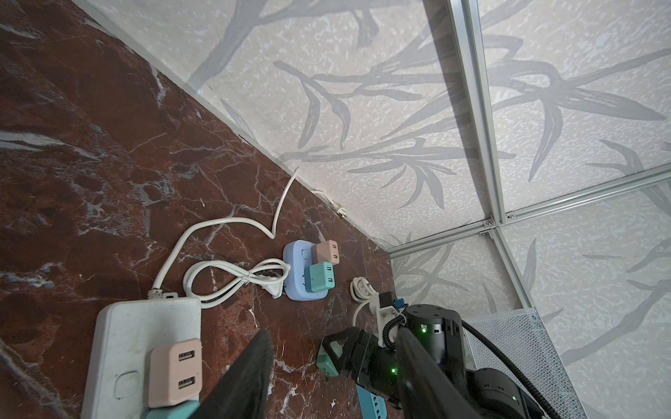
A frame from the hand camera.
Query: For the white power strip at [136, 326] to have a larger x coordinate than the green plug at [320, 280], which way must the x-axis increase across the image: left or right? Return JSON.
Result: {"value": "left"}
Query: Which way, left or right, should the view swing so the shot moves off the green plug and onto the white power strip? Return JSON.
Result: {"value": "left"}
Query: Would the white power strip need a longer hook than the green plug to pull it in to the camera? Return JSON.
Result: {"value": "no"}
